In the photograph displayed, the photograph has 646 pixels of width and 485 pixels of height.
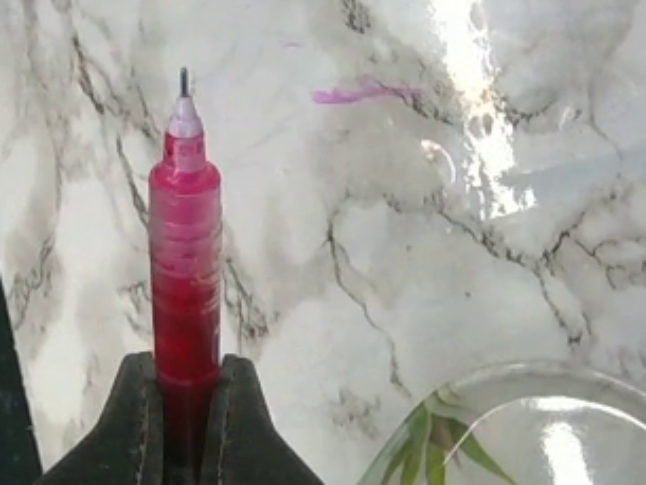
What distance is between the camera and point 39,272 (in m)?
0.304

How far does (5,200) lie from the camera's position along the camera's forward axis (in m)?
0.310

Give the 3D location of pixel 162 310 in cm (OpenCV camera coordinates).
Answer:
(-2.3, 1.0, 11.5)

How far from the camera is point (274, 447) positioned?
0.099 metres

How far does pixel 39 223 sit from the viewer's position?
302 millimetres

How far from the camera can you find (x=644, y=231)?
201mm

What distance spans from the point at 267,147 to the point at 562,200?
0.284 feet

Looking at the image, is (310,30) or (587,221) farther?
(310,30)

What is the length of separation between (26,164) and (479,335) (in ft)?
0.591

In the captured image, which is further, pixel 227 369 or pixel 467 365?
pixel 467 365

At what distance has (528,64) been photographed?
0.211 metres

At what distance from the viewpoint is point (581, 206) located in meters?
0.208

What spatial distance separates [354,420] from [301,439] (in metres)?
0.020

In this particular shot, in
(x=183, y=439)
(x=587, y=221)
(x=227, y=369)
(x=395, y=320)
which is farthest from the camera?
(x=395, y=320)

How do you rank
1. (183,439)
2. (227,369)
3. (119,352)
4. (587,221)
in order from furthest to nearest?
1. (119,352)
2. (587,221)
3. (227,369)
4. (183,439)

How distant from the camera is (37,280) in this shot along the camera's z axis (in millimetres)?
305

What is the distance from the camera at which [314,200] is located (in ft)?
0.798

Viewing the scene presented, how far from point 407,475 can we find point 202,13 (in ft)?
0.493

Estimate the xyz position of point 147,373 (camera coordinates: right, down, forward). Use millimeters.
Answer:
(-27, 20, 126)

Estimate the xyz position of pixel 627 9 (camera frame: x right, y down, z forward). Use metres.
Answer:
(0.069, -0.053, 0.200)

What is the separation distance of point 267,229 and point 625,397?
0.356 ft

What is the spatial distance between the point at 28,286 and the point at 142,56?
10.1 centimetres
